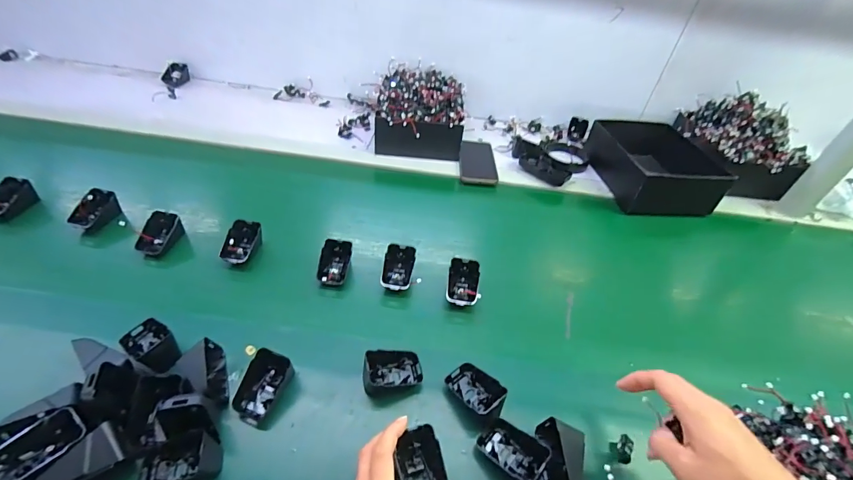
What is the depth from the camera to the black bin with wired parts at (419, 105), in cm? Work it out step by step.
Edge pixels: (418, 63), (418, 158)
Physical span across the view ≈ 20.3 cm
Span in the image = 158 - 63 = 95 px
Focal length ≈ 390 px
Depth = focal length · physical span / span in the image = 390 · 20.3 / 95 = 83.3 cm
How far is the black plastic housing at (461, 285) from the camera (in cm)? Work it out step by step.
Edge pixels: (462, 258), (462, 307)
Physical span across the view ≈ 6.9 cm
Span in the image = 307 - 258 = 49 px
Depth = focal length · physical span / span in the image = 390 · 6.9 / 49 = 54.9 cm
